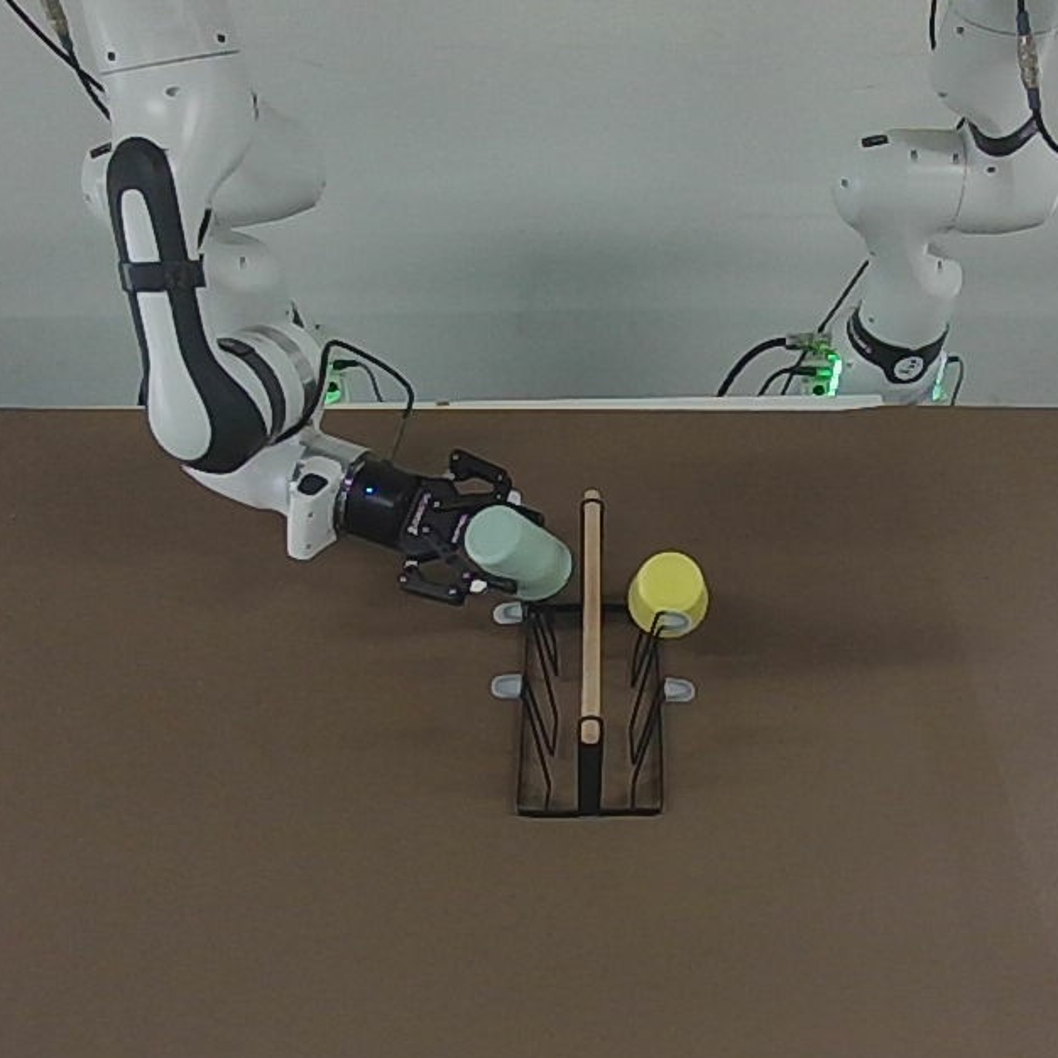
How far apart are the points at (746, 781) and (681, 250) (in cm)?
114.8
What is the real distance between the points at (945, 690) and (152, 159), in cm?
83.5
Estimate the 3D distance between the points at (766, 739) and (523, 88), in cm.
109.9
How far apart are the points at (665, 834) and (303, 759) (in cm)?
34.4
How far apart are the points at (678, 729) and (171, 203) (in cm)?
62.1
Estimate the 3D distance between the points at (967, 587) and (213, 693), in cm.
78.0
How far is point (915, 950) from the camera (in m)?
0.878
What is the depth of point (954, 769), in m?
0.976
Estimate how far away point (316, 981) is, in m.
0.855
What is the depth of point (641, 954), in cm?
87.3
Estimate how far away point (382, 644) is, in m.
1.047
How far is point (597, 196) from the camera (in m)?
1.707
